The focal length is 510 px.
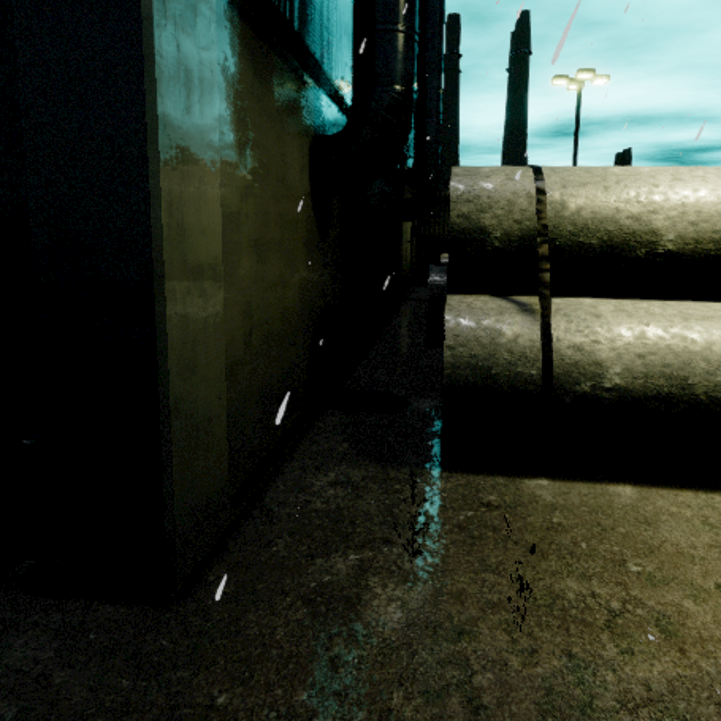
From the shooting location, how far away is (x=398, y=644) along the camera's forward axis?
3.65 meters

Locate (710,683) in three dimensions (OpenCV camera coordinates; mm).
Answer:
(2189, 1991, 3326)

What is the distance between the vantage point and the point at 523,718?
312 cm

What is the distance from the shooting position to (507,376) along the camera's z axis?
5744 millimetres

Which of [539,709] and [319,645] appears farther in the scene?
[319,645]

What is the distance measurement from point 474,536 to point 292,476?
7.16 ft

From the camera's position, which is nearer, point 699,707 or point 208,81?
point 699,707

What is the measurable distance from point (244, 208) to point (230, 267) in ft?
2.31

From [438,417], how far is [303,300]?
2708 millimetres

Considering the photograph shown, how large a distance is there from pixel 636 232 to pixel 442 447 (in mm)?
3598

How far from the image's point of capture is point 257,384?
596cm

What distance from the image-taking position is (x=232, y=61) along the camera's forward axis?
15.3 ft

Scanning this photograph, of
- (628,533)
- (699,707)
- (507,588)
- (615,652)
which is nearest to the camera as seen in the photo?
(699,707)

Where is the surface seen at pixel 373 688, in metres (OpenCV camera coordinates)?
(0.08, 1.97, 3.33)

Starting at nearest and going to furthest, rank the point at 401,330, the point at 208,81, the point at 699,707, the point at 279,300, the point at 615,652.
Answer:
the point at 699,707
the point at 615,652
the point at 208,81
the point at 279,300
the point at 401,330

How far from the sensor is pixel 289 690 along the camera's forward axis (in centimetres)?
333

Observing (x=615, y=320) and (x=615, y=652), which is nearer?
(x=615, y=652)

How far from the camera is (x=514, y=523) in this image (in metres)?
5.05

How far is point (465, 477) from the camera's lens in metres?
5.96

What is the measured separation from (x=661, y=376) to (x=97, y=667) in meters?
5.60

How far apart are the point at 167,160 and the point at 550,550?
4449 mm

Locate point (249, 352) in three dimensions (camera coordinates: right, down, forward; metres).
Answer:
(-1.22, -0.12, 5.65)

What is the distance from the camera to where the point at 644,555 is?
4.56 m
